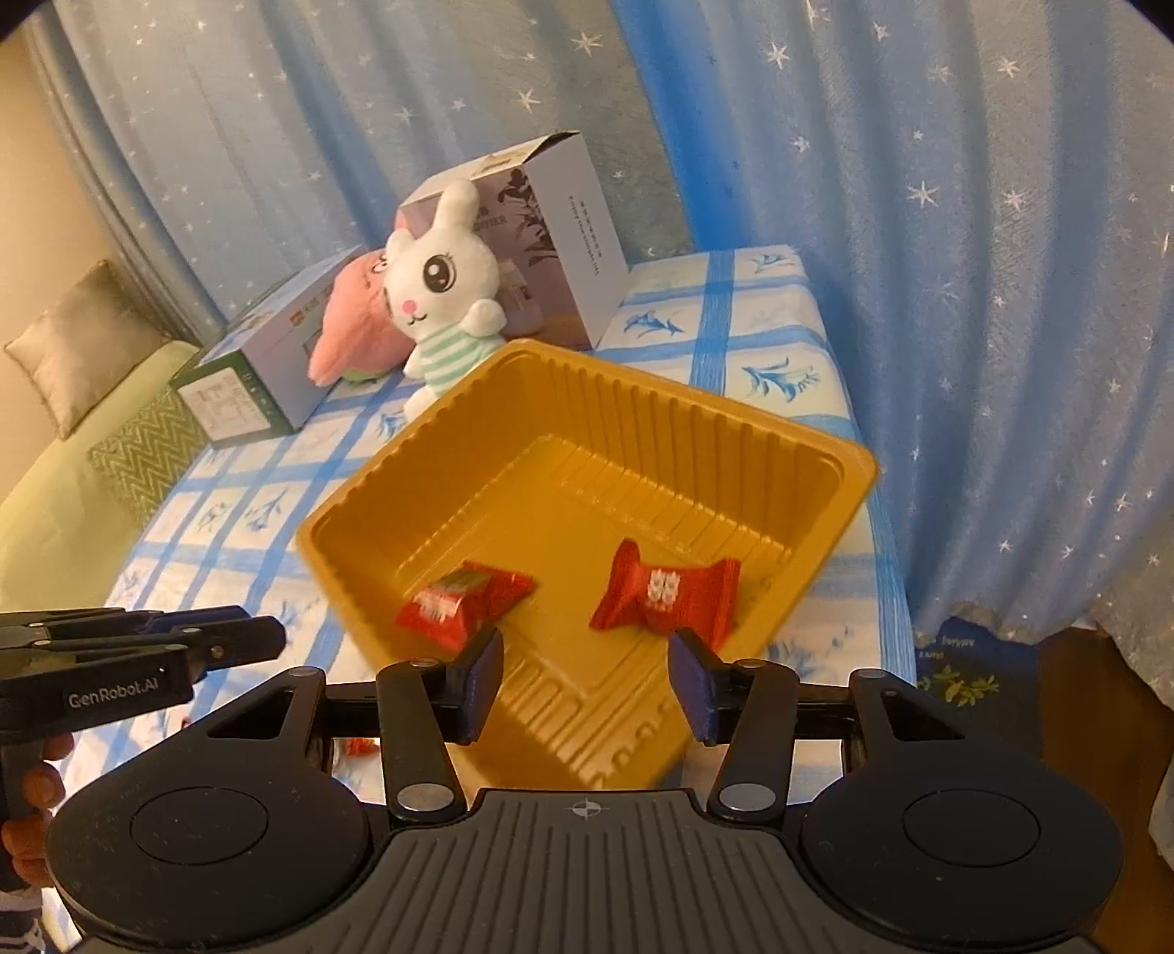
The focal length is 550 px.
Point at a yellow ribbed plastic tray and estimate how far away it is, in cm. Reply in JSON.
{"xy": [552, 455], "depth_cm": 38.8}
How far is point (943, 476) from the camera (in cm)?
62.7
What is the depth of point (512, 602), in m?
0.31
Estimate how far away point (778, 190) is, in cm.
49.7
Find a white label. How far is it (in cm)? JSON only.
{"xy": [218, 398], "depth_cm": 56.7}
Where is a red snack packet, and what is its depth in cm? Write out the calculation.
Position in the image: (658, 597)
Edges: (608, 583), (732, 606)
Size in pixels = sqrt((732 - 608)^2 + (606 - 583)^2) = 126 px
Physical size: about 6.1 cm
Depth = focal length * physical size / size in pixels = 550 * 6.1 / 126 = 26.6 cm
